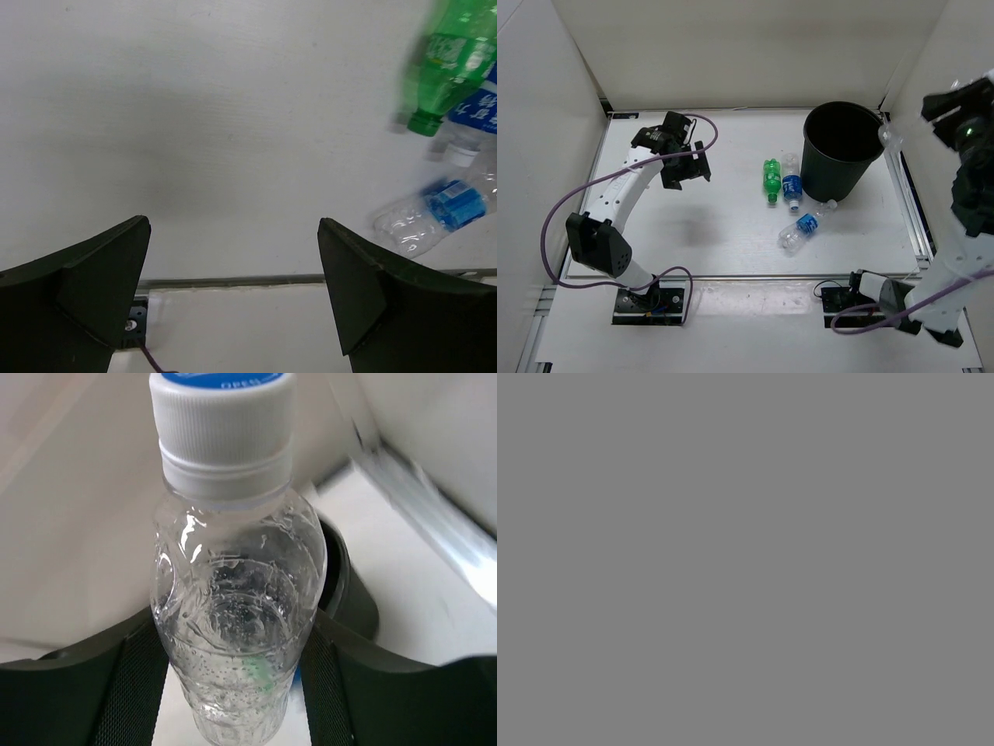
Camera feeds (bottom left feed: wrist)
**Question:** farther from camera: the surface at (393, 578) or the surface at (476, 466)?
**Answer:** The surface at (393, 578)

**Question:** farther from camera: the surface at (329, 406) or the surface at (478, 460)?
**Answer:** The surface at (329, 406)

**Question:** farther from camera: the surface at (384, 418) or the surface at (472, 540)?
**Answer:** The surface at (384, 418)

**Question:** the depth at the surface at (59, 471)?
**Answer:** Approximately 0.612 metres

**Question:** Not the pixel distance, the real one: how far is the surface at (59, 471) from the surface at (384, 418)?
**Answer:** Approximately 0.713 metres

